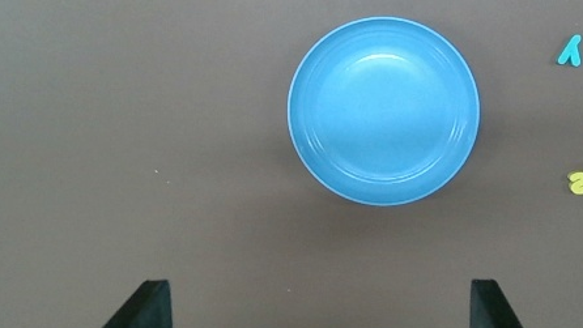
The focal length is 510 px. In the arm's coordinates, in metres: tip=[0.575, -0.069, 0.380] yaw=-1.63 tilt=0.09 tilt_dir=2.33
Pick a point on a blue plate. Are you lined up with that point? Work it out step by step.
Blue plate: pixel (383, 113)
Where the gripper would land: (367, 102)
Gap right in the image ≈ 0.017 m
Gap up in the image ≈ -0.012 m
Image right, in the arm's axes = (cos(yaw), sin(yaw)) = (cos(-1.63), sin(-1.63)) = (-0.059, -0.998)
Image up, in the arm's axes = (-sin(yaw), cos(yaw)) = (0.998, -0.059)
Move = gap right · image right + gap up · image up = 0.017 · (-0.059, -0.998) + (-0.012) · (0.998, -0.059) = (-0.013, -0.016) m
Goal = tip + move = (0.575, -0.069) + (-0.013, -0.016) = (0.562, -0.085) m
Length of the move = √((-0.013)² + (-0.016)²) = 0.021 m
Lined up (within 0.02 m)? 0.021 ≥ 0.02, so no
